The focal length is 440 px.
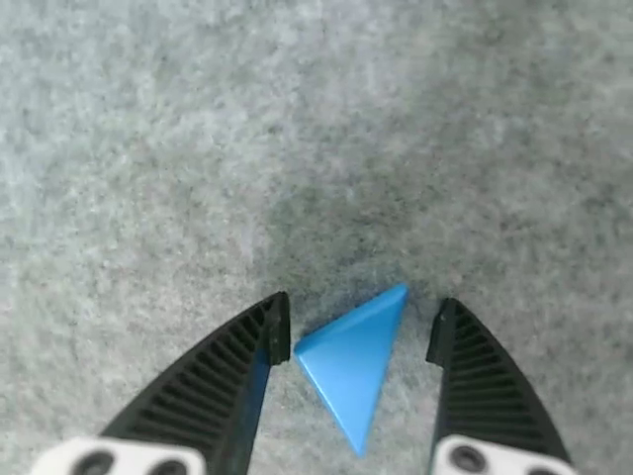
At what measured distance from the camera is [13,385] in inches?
5.28

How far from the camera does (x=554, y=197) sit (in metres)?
0.113

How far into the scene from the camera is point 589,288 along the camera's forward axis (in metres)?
0.116

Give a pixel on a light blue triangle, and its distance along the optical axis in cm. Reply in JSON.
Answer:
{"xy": [355, 361], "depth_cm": 11.5}

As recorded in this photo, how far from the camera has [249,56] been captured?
11.5 centimetres

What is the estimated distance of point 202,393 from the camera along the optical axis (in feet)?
0.296

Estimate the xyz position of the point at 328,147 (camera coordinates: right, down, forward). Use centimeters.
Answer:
(0.1, -2.3, 11.6)

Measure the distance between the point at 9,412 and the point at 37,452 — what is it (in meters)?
0.015

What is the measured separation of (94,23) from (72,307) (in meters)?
0.078

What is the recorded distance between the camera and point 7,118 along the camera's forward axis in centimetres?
12.2

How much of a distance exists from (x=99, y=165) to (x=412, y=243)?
8.7 cm

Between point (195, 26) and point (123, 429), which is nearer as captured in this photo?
point (123, 429)

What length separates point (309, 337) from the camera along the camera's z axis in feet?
0.391

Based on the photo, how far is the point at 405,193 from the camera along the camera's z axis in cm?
11.6

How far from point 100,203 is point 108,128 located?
0.81 inches

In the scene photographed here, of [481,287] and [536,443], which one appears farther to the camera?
[481,287]

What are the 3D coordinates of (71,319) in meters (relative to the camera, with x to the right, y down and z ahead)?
(-0.073, 0.023, 0.129)
